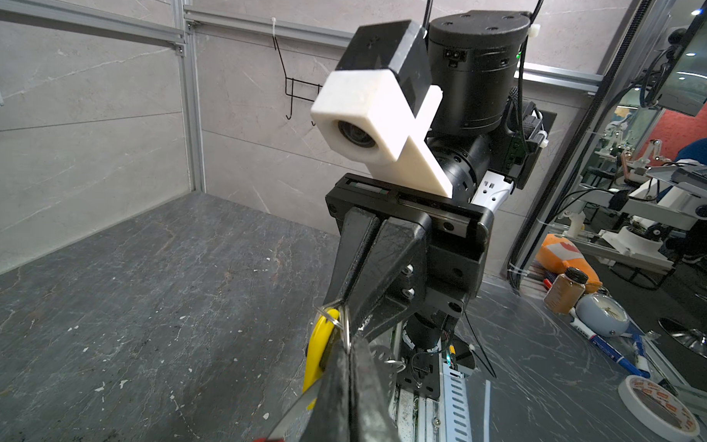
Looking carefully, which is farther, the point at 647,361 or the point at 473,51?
the point at 647,361

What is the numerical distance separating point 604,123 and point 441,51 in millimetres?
598

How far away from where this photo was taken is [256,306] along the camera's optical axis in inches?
20.19

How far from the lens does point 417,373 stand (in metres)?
0.44

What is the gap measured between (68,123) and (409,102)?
2.485 ft

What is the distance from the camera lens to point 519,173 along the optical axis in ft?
0.82

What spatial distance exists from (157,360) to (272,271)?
250 millimetres

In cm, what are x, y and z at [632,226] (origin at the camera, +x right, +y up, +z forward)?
(104.4, -1.7, 98.1)

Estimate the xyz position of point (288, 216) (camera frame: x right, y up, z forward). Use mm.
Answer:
(-220, 18, 871)

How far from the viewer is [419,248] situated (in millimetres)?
137

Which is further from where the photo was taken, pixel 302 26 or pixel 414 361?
pixel 302 26

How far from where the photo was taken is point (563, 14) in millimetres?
502

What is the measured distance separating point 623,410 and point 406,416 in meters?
0.65

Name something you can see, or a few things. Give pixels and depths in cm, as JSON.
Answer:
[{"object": "yellow key", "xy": [321, 342], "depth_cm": 12.2}]

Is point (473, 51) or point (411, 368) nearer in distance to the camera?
point (473, 51)

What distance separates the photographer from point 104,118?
1.903 ft

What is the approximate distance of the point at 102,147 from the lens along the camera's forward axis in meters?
0.59

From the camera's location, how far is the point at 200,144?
836 millimetres
